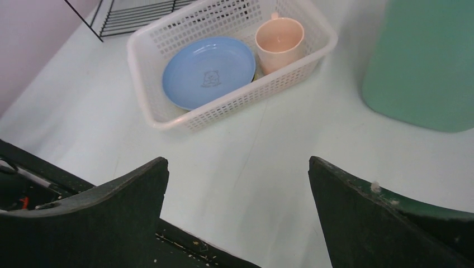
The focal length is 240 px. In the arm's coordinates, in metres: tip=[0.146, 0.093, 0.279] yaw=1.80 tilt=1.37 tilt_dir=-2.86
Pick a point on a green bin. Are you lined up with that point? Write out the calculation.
Green bin: at (425, 61)
Going straight down, the gripper lands at: (279, 221)
Error right in the picture ≈ 0.197 m
Error up in the picture ≈ 0.155 m
Picture right, in the arm's axes = (cos(yaw), sin(yaw)) = (cos(1.80), sin(1.80)) = (-0.227, 0.974)
Picture up, in the arm's axes = (-sin(yaw), cos(yaw)) = (-0.974, -0.227)
Move = error right * picture right + error up * picture up = 0.197 * (-0.227, 0.974) + 0.155 * (-0.974, -0.227) = (-0.196, 0.157) m
Target = tip + move = (0.146, 0.093) + (-0.196, 0.157) = (-0.050, 0.250) m
Distance to move = sqrt((-0.196)^2 + 0.157^2) = 0.251 m
Lined up (within 0.02 m)? 0.251 >= 0.02, so no
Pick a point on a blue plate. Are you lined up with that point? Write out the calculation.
Blue plate: at (208, 69)
Going straight down, the gripper lands at: (279, 221)
Error right in the picture ≈ -0.128 m
Error up in the picture ≈ 0.312 m
Picture right, in the arm's axes = (cos(yaw), sin(yaw)) = (cos(1.80), sin(1.80)) = (-0.227, 0.974)
Picture up, in the arm's axes = (-sin(yaw), cos(yaw)) = (-0.974, -0.227)
Move = error right * picture right + error up * picture up = -0.128 * (-0.227, 0.974) + 0.312 * (-0.974, -0.227) = (-0.275, -0.195) m
Target = tip + move = (0.146, 0.093) + (-0.275, -0.195) = (-0.129, -0.102) m
Distance to move = sqrt((-0.275)^2 + (-0.195)^2) = 0.337 m
Lined up (within 0.02 m)? 0.337 >= 0.02, so no
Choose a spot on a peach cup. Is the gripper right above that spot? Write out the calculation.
Peach cup: at (279, 36)
Going straight down, the gripper lands at: (279, 221)
Error right in the picture ≈ 0.030 m
Error up in the picture ≈ 0.333 m
Picture right, in the arm's axes = (cos(yaw), sin(yaw)) = (cos(1.80), sin(1.80)) = (-0.227, 0.974)
Picture up, in the arm's axes = (-sin(yaw), cos(yaw)) = (-0.974, -0.227)
Move = error right * picture right + error up * picture up = 0.030 * (-0.227, 0.974) + 0.333 * (-0.974, -0.227) = (-0.331, -0.046) m
Target = tip + move = (0.146, 0.093) + (-0.331, -0.046) = (-0.185, 0.047) m
Distance to move = sqrt((-0.331)^2 + (-0.046)^2) = 0.334 m
Lined up (within 0.02 m)? 0.334 >= 0.02, so no
